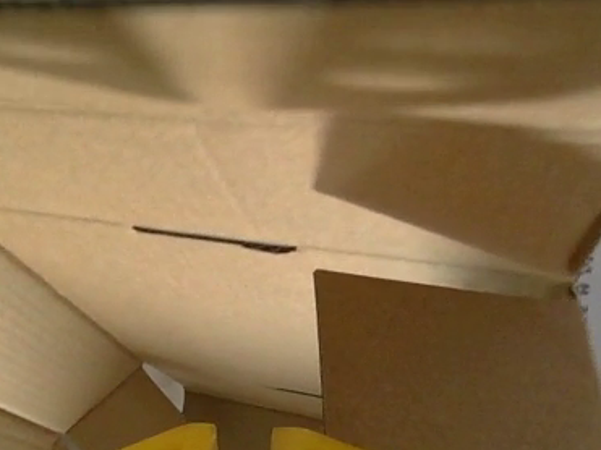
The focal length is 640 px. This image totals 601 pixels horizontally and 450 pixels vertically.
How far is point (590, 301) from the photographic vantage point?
2.481 ft

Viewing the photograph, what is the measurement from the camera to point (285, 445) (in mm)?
83

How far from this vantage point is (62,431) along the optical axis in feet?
0.955

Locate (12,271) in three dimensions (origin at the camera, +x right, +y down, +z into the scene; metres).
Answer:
(-0.117, 0.019, 0.249)

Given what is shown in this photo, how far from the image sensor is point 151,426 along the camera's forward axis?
352 millimetres

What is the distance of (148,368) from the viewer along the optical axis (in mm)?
347

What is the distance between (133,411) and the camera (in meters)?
0.339

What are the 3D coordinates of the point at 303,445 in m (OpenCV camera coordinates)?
(0.000, 0.029, 0.083)

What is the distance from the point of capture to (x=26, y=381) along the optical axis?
0.870 feet

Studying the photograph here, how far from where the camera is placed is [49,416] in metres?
0.282

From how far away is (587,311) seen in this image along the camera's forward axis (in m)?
0.753
